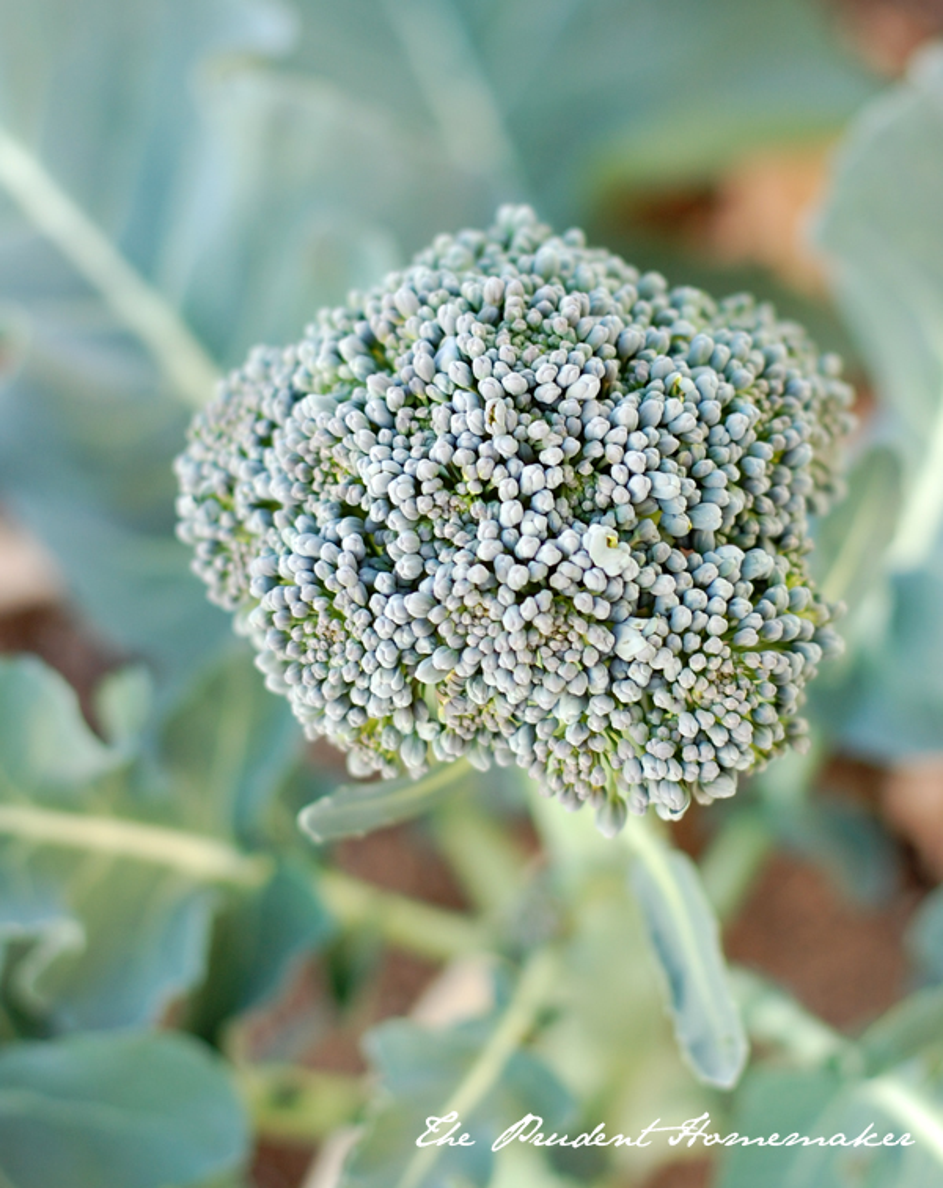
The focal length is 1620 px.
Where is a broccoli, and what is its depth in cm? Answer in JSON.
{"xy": [530, 519], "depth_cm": 20.0}
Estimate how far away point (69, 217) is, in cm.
29.6
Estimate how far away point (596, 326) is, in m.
0.208
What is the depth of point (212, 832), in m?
0.273
